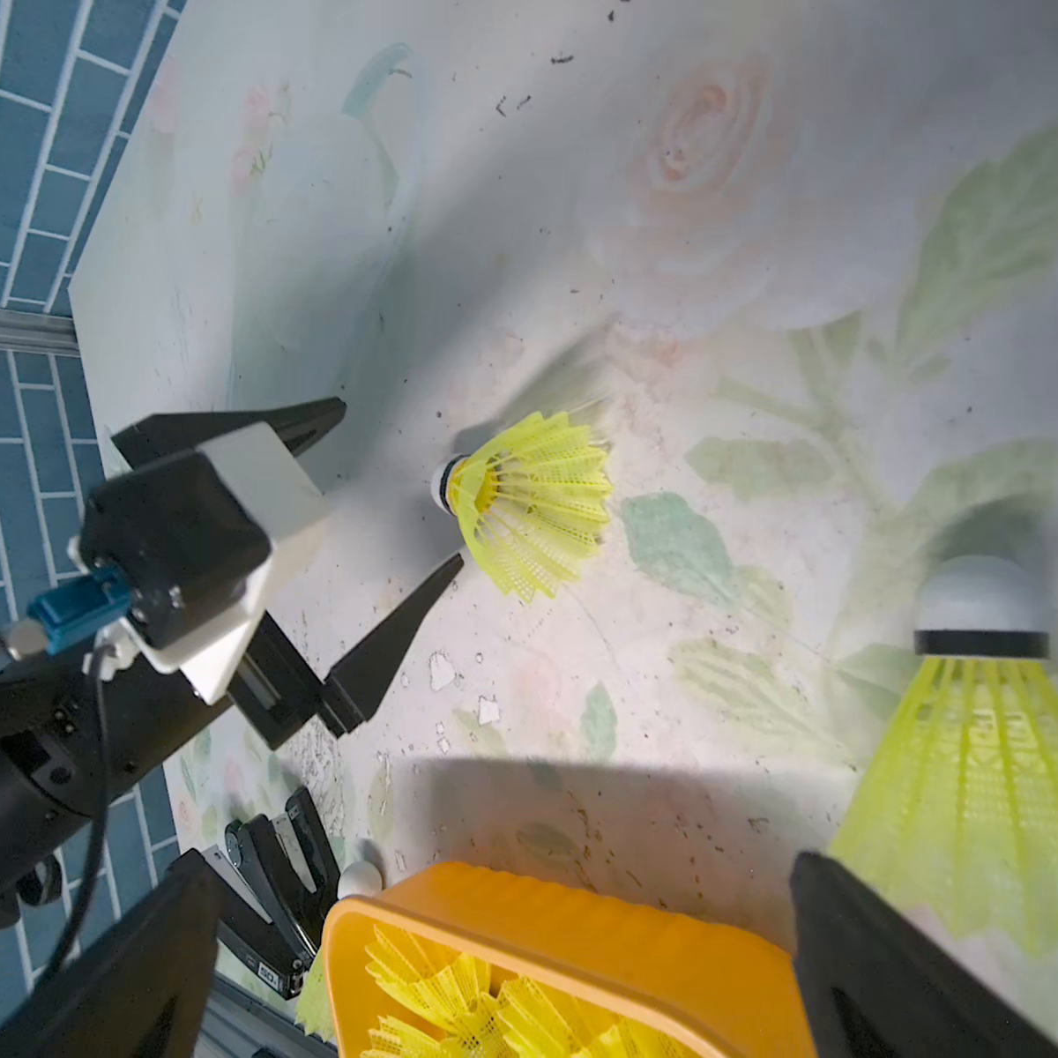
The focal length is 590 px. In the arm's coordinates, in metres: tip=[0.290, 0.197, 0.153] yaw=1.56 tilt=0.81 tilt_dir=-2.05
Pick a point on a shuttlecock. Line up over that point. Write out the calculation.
Shuttlecock: pixel (527, 490)
Where the gripper would land: (785, 669)
Error right in the image ≈ -0.106 m
Error up in the image ≈ 0.052 m
Image right, in the arm's axes = (cos(yaw), sin(yaw)) = (cos(1.56), sin(1.56)) = (0.011, 1.000)
Image up, in the arm's axes = (-sin(yaw), cos(yaw)) = (-1.000, 0.011)
Move = error right × image right + error up × image up = -0.106 × (0.011, 1.000) + 0.052 × (-1.000, 0.011) = (-0.053, -0.105) m
Target = tip + move = (0.290, 0.197) + (-0.053, -0.105) = (0.237, 0.092) m
Distance to move = √((-0.053)² + (-0.105)²) = 0.118 m
Lined up before the move (within 0.02 m)? 0.118 ≥ 0.02, so no
